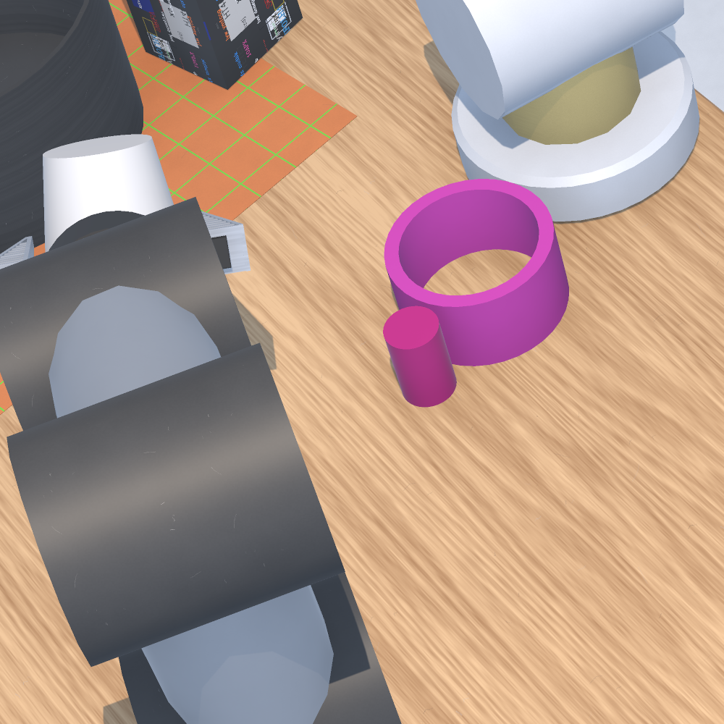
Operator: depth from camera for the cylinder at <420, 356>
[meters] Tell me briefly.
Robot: Looks like 1.63 m.
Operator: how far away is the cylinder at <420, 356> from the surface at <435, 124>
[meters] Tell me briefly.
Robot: About 0.22 m apart.
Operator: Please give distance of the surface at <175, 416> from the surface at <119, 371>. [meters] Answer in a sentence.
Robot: My estimate is 0.08 m.
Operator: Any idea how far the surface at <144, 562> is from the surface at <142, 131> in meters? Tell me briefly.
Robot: ~0.72 m
